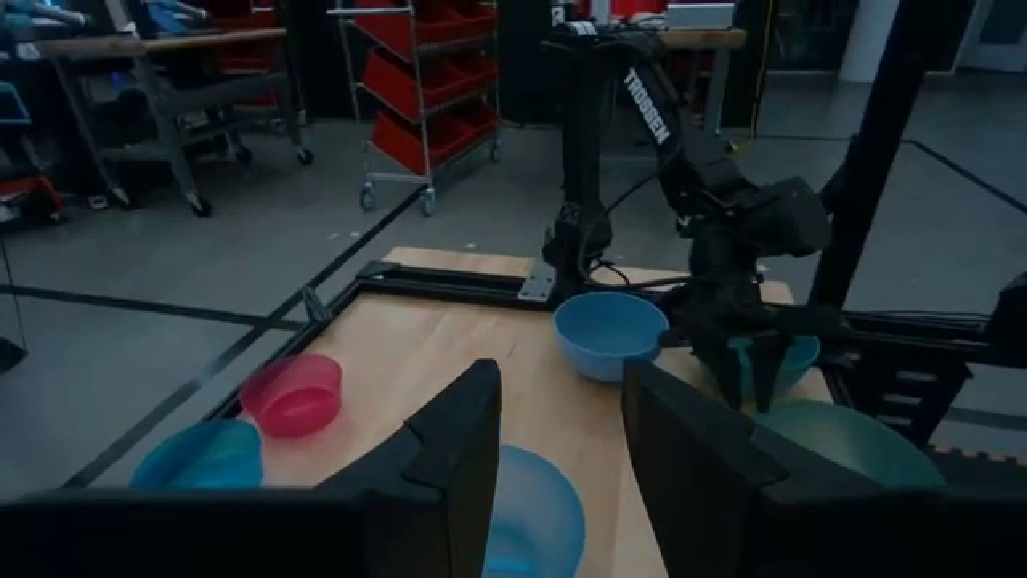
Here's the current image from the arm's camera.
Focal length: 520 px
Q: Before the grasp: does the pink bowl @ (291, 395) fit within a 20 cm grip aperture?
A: yes
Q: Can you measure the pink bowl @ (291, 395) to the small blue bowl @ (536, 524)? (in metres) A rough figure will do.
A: about 0.36 m
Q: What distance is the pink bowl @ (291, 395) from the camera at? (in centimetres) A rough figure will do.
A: about 66 cm
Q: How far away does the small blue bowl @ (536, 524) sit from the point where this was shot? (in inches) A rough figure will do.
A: about 19 in
